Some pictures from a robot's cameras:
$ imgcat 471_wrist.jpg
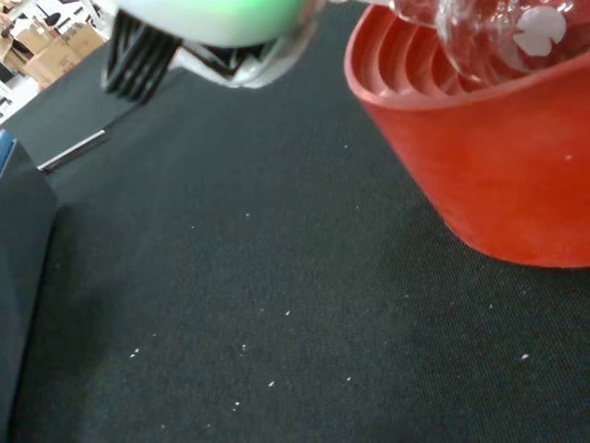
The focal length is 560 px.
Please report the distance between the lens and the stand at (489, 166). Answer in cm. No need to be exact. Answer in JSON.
{"estimate_cm": 11}
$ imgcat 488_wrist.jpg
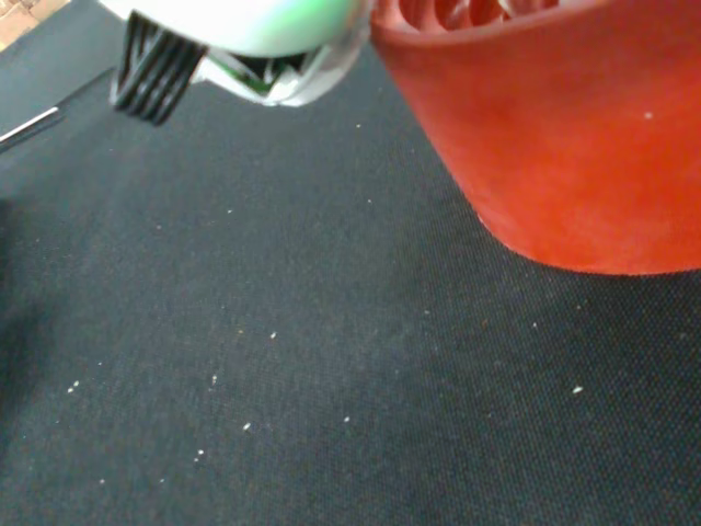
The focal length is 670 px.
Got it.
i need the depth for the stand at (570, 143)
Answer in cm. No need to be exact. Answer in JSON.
{"estimate_cm": 10}
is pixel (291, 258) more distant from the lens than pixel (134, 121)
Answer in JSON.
{"estimate": false}
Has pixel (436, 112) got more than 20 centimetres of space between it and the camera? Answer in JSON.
{"estimate": false}
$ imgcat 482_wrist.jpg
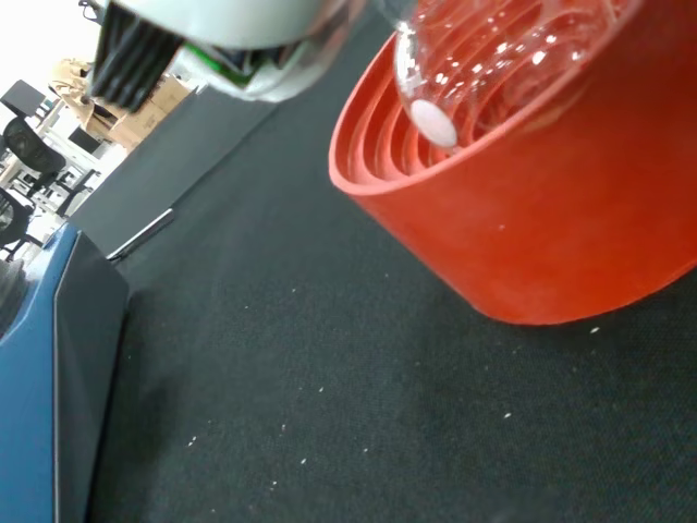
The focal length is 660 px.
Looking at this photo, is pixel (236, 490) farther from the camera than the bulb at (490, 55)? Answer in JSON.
{"estimate": true}
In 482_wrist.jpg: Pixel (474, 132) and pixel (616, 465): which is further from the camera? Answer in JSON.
{"estimate": "pixel (474, 132)"}
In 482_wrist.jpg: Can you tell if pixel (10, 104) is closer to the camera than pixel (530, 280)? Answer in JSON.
{"estimate": false}
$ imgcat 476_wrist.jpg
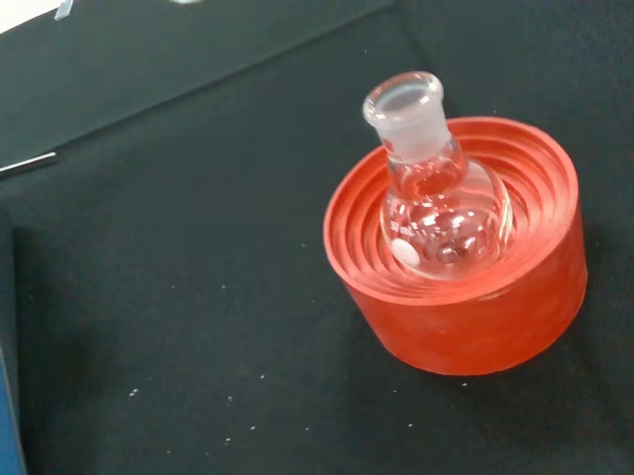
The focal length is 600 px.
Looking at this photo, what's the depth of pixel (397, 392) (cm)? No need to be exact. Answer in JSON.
{"estimate_cm": 24}
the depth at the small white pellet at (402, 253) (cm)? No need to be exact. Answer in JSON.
{"estimate_cm": 23}
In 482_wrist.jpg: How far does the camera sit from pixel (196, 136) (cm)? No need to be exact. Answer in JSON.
{"estimate_cm": 59}
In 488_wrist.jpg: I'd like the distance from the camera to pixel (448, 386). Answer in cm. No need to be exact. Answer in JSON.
{"estimate_cm": 12}
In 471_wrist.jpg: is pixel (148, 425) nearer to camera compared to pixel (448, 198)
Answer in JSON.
{"estimate": false}
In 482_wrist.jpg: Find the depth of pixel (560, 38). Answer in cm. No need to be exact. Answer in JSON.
{"estimate_cm": 14}
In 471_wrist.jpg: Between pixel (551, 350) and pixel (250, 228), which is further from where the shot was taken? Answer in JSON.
{"estimate": "pixel (250, 228)"}
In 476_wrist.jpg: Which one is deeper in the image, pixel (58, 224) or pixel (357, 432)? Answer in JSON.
{"estimate": "pixel (58, 224)"}
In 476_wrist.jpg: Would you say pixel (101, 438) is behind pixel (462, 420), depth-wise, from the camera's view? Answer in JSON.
{"estimate": true}
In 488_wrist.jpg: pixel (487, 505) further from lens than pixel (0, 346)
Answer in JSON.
{"estimate": false}
